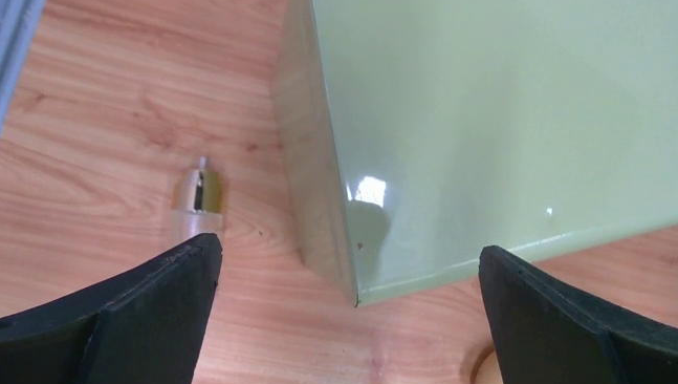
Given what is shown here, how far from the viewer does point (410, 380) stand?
1.249 feet

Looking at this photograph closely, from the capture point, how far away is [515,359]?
114 mm

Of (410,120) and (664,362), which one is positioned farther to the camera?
(410,120)

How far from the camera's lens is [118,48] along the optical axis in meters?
0.353

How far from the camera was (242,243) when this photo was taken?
14.23 inches

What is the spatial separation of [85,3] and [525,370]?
0.390m

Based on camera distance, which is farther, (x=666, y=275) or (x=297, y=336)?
(x=666, y=275)

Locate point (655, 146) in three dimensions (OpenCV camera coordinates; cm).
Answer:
(16.1, -2.3, 22.4)

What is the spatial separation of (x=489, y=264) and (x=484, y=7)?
4.76 inches

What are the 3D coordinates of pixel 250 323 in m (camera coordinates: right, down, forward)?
(-0.069, 0.104, 0.358)

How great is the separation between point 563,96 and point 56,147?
1.121 ft

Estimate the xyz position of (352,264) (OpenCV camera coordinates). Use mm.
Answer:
(6, 31, 192)

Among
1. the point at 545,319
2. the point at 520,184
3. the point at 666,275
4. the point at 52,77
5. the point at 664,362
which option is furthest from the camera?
the point at 666,275

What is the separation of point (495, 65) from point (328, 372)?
27.5cm

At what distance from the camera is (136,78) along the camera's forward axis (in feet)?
1.162

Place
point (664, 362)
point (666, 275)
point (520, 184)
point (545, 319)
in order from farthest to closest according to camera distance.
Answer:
1. point (666, 275)
2. point (520, 184)
3. point (545, 319)
4. point (664, 362)

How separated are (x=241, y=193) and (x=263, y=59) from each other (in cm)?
11.2

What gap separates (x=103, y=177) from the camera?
0.344 metres

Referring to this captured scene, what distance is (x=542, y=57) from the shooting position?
206 millimetres

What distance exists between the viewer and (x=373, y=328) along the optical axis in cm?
37.8

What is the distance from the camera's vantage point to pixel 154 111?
1.165 feet

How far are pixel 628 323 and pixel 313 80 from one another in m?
0.143

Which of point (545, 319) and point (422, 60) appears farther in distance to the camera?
point (422, 60)
